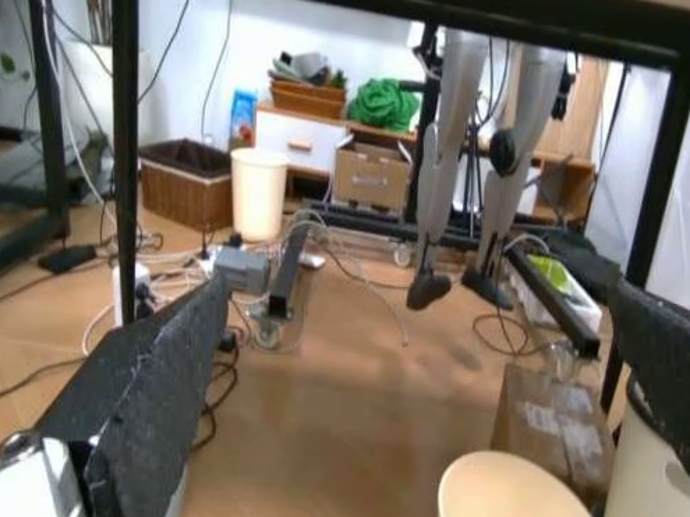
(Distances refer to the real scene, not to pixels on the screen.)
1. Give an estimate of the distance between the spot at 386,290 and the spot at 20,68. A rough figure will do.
2.2 meters
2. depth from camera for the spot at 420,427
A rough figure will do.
1.2 meters
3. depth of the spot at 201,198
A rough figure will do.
2.0 meters
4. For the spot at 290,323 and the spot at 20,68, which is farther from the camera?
The spot at 20,68
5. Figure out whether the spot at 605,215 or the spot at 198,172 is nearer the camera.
The spot at 198,172
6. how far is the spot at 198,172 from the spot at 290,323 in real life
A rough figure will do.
0.8 meters
